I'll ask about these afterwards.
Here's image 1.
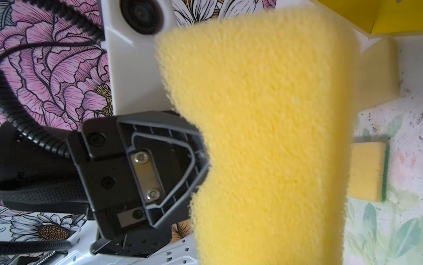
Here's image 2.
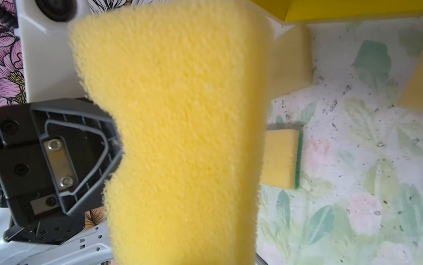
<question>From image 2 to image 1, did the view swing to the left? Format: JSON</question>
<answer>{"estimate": "yes"}</answer>
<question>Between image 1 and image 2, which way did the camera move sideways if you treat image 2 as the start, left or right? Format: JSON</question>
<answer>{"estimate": "left"}</answer>
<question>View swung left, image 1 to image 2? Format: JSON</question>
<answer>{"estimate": "no"}</answer>
